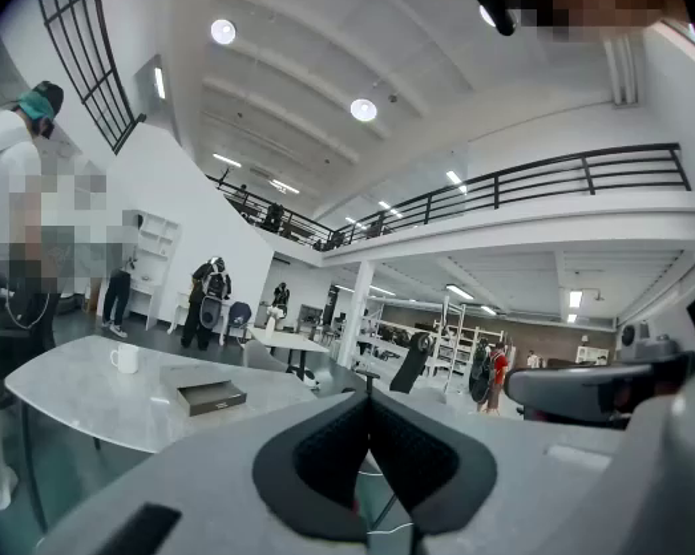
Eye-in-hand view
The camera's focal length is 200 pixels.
I need to know if the spot at 215,207 is closer than 2 m to the camera.

No

Of the two, the spot at 265,124 and the box at pixel 209,396, which is closest to the camera?

The box at pixel 209,396

Range to the spot at 235,230?

3.80 m

How much more remote from the camera is the spot at 339,121 than the spot at 203,271?

2.51 m

Less than 6 m between the lens and the spot at 479,171?

Yes

How far is the box at pixel 209,396 from the spot at 203,271?

2.74 m

Please determine how far apart the spot at 479,171 and the spot at 235,230 are.

4.79 m

What's the 3D distance the spot at 510,190 to the spot at 215,207?

5.15 m

